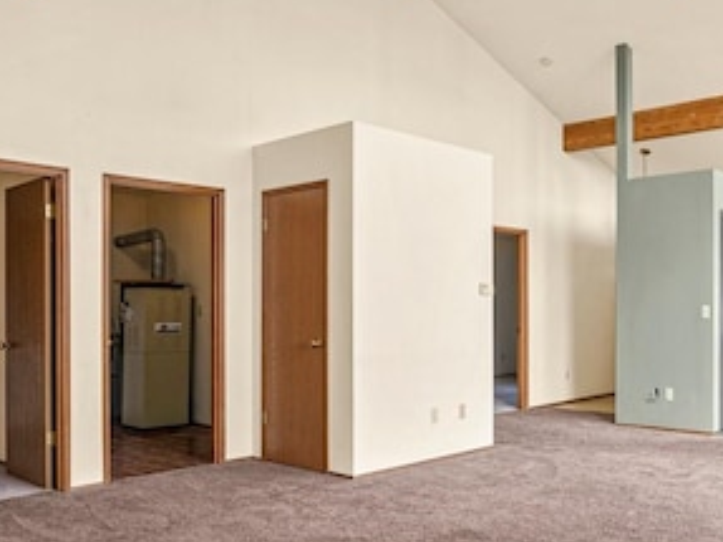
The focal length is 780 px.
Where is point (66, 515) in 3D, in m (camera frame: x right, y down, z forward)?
(-1.58, 1.36, 4.57)

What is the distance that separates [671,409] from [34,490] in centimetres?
518

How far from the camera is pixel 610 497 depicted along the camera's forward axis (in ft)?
14.5

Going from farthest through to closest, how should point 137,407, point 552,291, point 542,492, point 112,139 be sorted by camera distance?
point 552,291 > point 137,407 > point 112,139 > point 542,492

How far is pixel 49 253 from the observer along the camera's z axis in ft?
17.3

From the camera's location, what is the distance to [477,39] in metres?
8.17

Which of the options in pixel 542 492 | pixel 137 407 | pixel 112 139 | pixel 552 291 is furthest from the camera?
pixel 552 291

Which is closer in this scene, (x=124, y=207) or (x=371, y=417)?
(x=371, y=417)

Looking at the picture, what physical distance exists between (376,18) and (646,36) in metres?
2.58

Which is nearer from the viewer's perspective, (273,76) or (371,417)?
(371,417)

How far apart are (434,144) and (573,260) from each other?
3910 millimetres

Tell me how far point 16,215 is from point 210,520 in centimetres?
266

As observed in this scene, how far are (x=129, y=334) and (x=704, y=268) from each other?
528cm

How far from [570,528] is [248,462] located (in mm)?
2797

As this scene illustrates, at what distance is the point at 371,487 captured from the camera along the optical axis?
16.1ft

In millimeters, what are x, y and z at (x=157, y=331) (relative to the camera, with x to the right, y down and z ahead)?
(-1803, 574, 7544)

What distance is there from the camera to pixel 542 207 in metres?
8.83

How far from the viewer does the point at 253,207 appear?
6206 mm

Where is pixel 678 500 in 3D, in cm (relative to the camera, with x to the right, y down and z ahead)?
(187, 135, 429)

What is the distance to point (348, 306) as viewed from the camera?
210 inches

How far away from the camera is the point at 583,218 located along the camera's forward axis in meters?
9.43

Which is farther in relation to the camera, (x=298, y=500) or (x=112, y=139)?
(x=112, y=139)

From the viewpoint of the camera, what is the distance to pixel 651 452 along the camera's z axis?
5.77 meters
